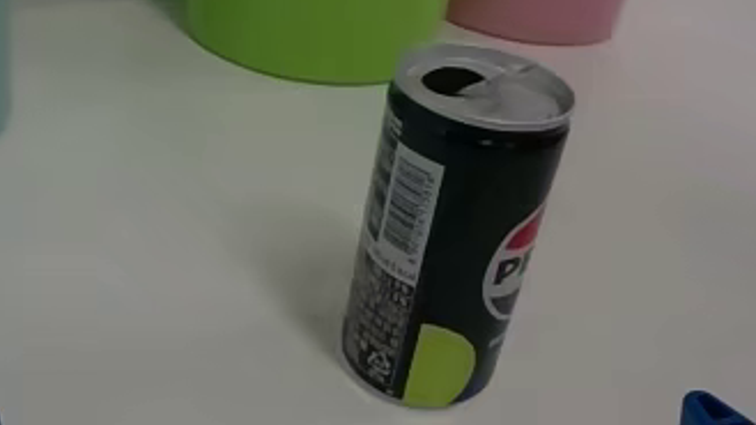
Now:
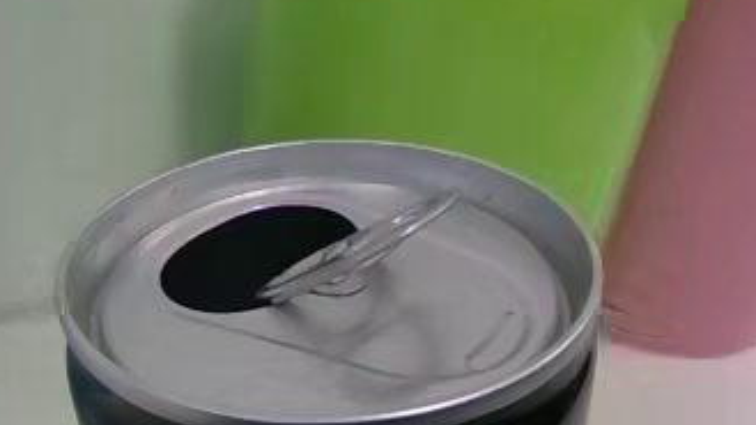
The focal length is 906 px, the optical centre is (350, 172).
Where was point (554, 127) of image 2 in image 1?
out of view
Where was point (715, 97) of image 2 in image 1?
out of view
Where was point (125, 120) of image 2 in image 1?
out of view
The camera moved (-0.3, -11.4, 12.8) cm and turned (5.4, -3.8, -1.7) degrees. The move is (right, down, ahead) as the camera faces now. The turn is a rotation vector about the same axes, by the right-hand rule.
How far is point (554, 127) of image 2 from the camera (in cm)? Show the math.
In image 1: out of view, so can't triangulate
Depth by eye ~ 29.4 cm
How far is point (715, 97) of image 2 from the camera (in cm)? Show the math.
In image 1: out of view, so can't triangulate
Depth by eye ~ 38.5 cm
